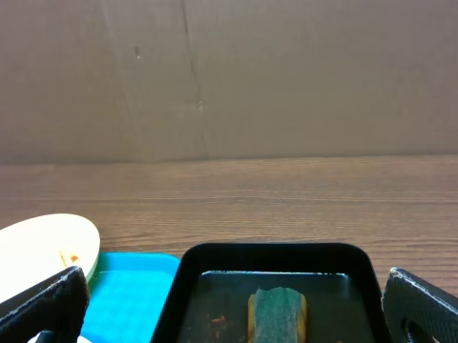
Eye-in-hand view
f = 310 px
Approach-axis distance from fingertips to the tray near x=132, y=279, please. Roughly 19.9 centimeters ahead of the tips.
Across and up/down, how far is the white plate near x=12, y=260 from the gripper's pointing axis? You'd move 28.1 centimeters left and 19.4 centimeters down.
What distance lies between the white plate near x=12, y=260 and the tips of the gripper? Close to 41.2 centimeters.
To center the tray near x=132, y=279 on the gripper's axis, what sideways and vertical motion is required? Shift 11.9 centimeters left and 19.1 centimeters down.
